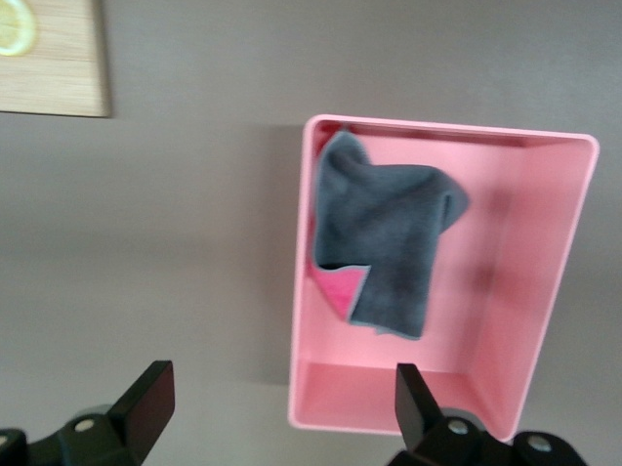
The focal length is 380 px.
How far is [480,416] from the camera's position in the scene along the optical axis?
424mm

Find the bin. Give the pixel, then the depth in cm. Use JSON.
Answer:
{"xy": [555, 281], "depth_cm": 34.6}

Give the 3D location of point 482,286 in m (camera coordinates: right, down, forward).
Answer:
(0.208, 0.065, 0.454)

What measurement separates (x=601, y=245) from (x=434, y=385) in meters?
0.257

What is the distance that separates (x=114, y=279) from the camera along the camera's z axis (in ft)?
1.530

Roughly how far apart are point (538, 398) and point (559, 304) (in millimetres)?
138

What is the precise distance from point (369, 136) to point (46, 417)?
58.6 centimetres

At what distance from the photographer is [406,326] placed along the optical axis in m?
0.450

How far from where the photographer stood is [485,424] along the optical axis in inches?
16.28

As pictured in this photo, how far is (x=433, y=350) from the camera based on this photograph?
48.1cm

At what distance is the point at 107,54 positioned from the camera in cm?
39.0

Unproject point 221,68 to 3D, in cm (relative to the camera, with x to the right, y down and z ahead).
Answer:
(-9.3, -17.0, 39.1)

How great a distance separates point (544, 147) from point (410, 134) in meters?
0.132

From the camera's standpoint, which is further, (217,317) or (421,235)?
(217,317)

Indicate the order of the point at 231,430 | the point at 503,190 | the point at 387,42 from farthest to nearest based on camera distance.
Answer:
the point at 231,430
the point at 503,190
the point at 387,42

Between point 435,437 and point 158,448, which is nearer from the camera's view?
point 435,437

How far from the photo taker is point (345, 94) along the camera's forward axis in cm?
39.5

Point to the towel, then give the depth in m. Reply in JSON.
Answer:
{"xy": [385, 242], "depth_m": 0.422}

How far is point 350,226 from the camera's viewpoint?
0.428 m
